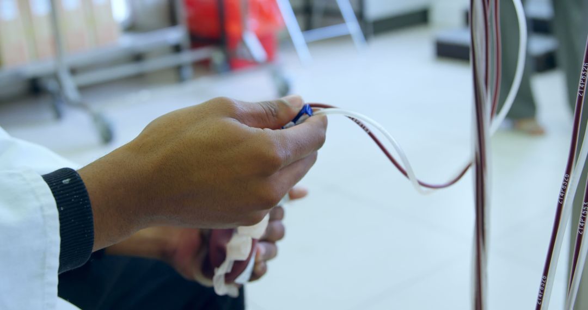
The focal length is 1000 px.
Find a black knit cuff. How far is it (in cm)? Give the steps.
Location: (72, 217)
Endpoints: (65, 168), (78, 266)
Apparent size = √((78 - 65)² + (266 - 168)²) = 99 px
True size ≈ 7.0 cm
Depth = focal length × true size / apparent size = 1000 × 7.0 / 99 = 70.7 cm
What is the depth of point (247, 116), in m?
0.763
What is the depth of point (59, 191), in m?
0.704
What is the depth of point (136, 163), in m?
0.721
